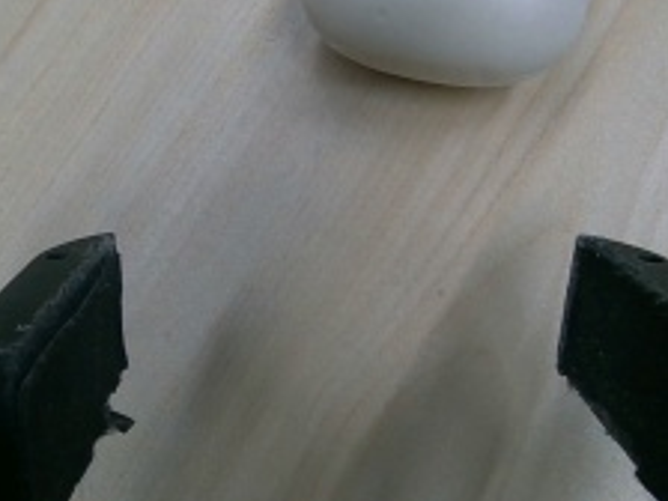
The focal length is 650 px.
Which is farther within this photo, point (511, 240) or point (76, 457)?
point (511, 240)

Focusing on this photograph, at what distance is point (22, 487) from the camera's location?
0.066 metres

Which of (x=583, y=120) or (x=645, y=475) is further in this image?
(x=583, y=120)

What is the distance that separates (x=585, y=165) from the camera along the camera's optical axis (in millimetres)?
134

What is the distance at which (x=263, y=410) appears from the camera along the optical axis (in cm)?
12.7

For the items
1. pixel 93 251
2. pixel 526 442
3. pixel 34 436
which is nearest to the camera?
pixel 34 436

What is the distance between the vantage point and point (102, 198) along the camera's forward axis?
135mm

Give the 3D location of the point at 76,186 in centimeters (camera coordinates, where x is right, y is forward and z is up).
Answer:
(-5.6, 13.6, 1.4)

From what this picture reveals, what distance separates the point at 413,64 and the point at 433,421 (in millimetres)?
67

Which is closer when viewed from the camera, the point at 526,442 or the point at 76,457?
the point at 76,457

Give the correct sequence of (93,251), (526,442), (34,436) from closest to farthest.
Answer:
(34,436)
(93,251)
(526,442)

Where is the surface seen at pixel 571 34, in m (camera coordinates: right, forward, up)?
(0.042, 0.116, 0.038)

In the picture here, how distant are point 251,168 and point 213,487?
6.4 centimetres

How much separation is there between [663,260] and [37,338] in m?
0.079

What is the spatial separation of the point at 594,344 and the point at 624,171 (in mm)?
55

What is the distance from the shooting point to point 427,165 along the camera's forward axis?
0.135 metres

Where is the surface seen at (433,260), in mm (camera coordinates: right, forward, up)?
(20, 131, -2)

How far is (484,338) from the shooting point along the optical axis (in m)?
0.128

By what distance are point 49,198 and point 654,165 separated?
125 millimetres

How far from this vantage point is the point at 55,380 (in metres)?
0.072

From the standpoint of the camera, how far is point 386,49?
116 millimetres

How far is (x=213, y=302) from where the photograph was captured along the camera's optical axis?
0.428ft

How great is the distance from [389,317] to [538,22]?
0.060 m
